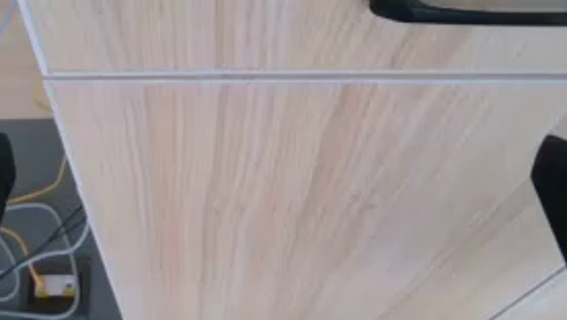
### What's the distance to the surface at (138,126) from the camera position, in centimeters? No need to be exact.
39

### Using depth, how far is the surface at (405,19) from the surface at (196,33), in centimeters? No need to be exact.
10

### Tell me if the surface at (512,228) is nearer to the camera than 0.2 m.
nope

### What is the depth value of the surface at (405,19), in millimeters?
311

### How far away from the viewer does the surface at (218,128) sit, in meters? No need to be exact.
0.40

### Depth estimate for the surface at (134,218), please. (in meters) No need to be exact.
0.49

